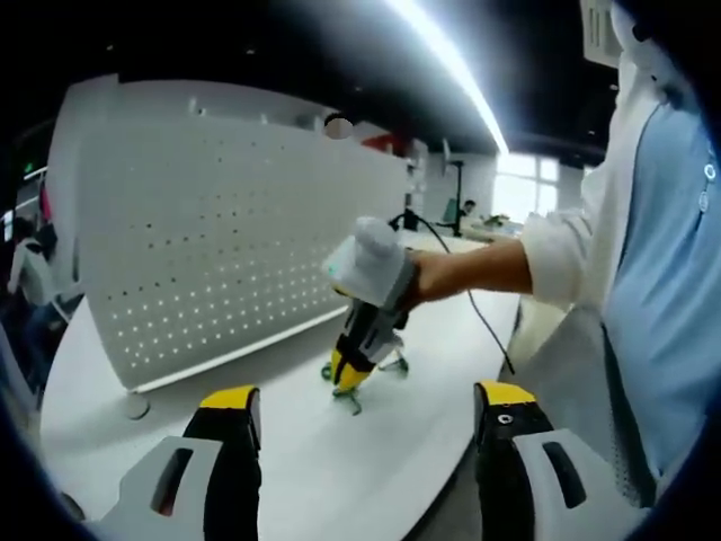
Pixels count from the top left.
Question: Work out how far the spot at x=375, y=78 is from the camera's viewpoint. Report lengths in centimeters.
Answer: 225.4

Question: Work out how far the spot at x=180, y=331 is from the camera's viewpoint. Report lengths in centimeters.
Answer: 26.1

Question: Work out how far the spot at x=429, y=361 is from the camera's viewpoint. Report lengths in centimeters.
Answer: 37.1

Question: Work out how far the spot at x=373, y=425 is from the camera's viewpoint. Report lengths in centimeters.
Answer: 24.5

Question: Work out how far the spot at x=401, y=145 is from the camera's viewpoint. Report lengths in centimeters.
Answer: 451.9

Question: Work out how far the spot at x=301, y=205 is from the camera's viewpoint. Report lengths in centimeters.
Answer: 38.7

